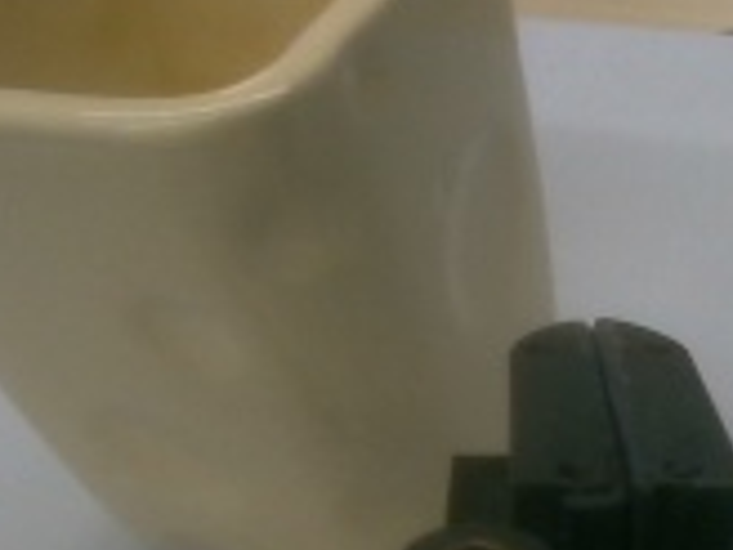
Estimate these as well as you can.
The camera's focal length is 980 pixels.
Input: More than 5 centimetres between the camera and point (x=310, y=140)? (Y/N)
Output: Y.
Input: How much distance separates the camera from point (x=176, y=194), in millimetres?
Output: 119 millimetres.
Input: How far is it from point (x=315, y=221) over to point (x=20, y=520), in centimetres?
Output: 13.8 centimetres.
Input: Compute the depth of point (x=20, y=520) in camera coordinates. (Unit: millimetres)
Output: 224 millimetres.
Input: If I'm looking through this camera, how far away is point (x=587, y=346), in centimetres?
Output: 10.6 centimetres.
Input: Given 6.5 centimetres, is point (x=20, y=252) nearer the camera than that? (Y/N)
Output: N.
